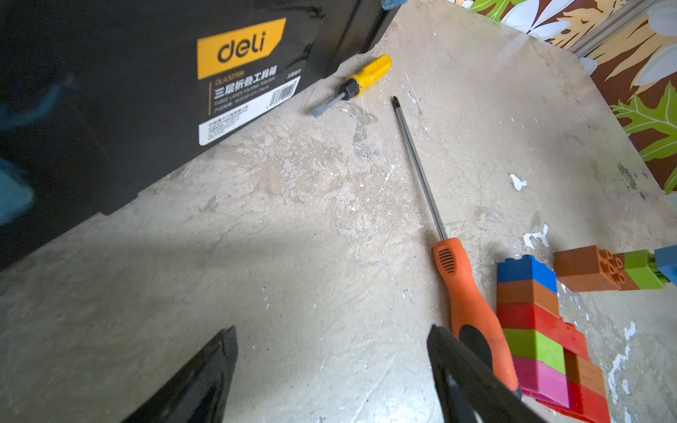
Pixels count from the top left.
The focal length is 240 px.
The real-world distance between the orange-handled screwdriver at column 472, row 311 and pixel column 315, row 250 is approximately 120mm.
Of pixel column 315, row 250 and pixel column 287, row 50, the camera is closer to pixel column 287, row 50.
In this photo, of pixel column 146, row 187 and the orange-handled screwdriver at column 472, row 311, the one closer to the camera is pixel column 146, row 187.
